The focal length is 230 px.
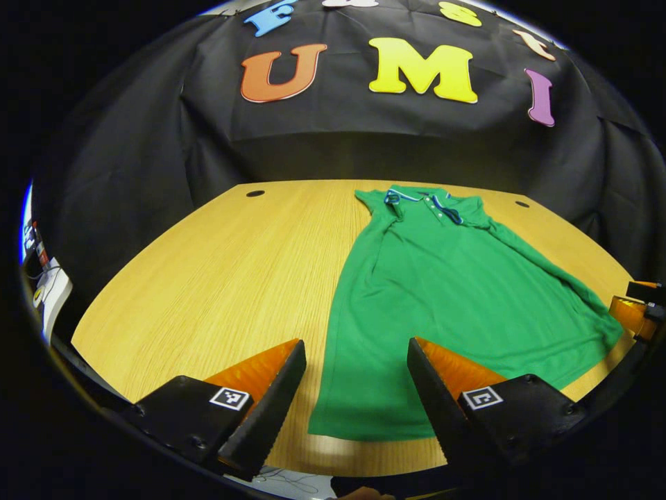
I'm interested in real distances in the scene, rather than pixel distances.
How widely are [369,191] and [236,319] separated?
454 mm

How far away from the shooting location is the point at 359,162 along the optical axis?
0.609 meters

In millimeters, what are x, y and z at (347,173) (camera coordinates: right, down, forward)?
(38, -262, 637)

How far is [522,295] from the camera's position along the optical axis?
18.8cm

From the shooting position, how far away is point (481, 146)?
50.8 centimetres

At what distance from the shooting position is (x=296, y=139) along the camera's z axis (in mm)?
583

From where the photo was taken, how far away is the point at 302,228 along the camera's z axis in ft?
1.202

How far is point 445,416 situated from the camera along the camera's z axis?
61mm

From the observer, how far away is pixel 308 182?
631 millimetres

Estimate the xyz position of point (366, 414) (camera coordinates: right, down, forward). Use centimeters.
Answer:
(1.9, 13.3, 11.6)

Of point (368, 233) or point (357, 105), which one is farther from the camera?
point (357, 105)

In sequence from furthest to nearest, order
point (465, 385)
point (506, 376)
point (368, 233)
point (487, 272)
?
point (368, 233)
point (487, 272)
point (506, 376)
point (465, 385)

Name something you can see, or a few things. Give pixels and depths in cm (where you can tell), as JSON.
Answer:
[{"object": "tabletop", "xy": [217, 278], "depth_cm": 26.1}, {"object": "green shirt", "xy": [453, 292], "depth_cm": 21.3}, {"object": "black cloth wall", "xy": [148, 160]}]

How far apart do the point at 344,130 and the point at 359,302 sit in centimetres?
56.0

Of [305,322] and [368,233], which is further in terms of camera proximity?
[368,233]

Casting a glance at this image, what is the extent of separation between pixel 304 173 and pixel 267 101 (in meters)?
0.314

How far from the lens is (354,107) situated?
51.6 centimetres

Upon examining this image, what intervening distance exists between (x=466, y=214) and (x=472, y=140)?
35.9 cm
